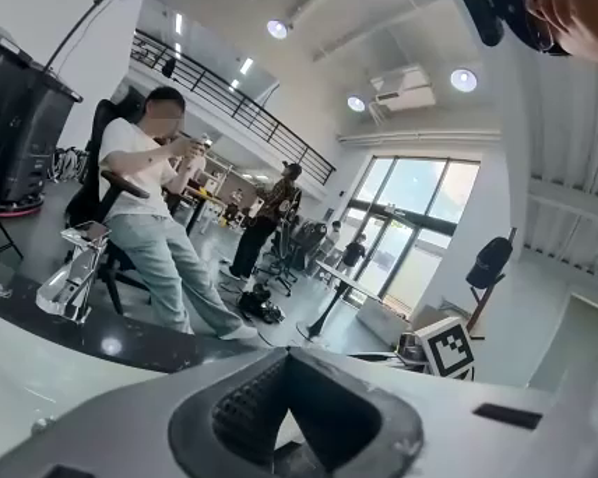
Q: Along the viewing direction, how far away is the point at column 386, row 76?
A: 4.16 m
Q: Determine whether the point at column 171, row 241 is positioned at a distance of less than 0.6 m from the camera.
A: no
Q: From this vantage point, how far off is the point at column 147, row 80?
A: 3.63 m
